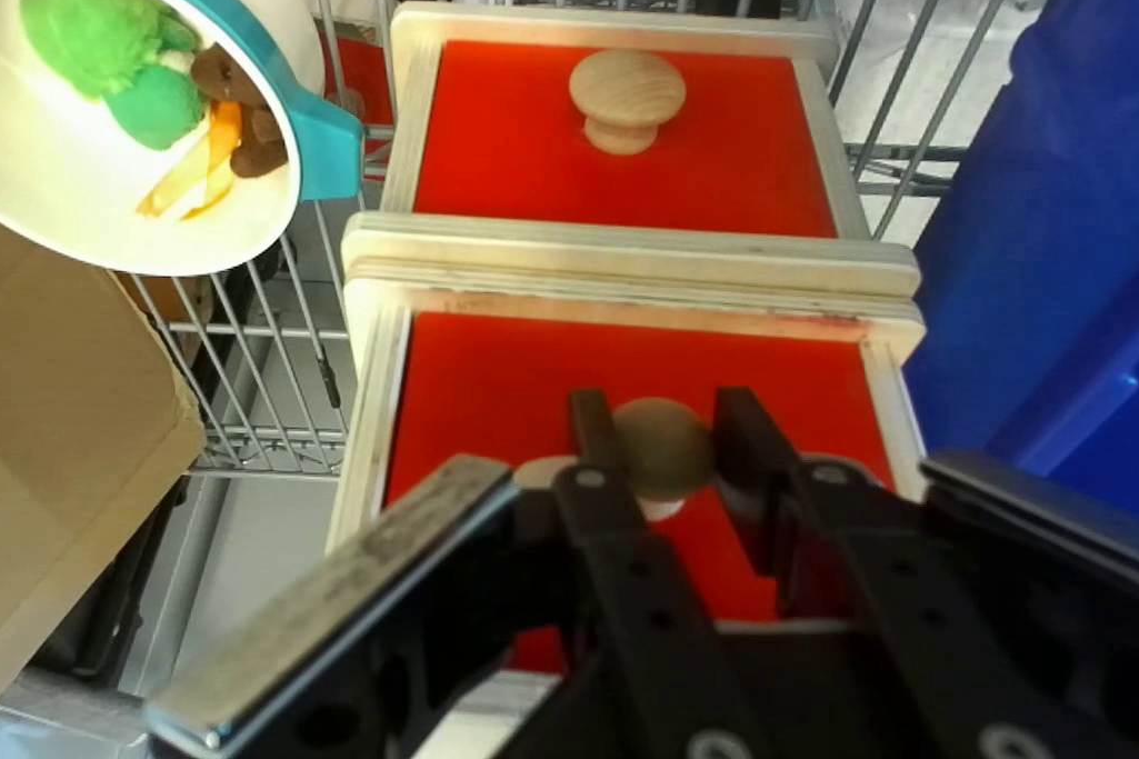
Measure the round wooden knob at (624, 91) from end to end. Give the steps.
True size: about 3.0 cm
Opposite edges: (587, 136), (655, 55)
Apparent size = sqrt((655 - 587)^2 + (136 - 55)^2) = 106 px
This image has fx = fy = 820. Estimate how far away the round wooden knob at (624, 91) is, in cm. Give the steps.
Distance from the camera = focal length * true size / apparent size = 820 * 3.0 / 106 = 23.2 cm
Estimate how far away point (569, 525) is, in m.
0.11
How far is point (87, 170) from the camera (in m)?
0.29
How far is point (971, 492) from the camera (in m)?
0.12
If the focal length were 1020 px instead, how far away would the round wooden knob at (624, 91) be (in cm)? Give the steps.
Distance from the camera = focal length * true size / apparent size = 1020 * 3.0 / 106 = 28.9 cm
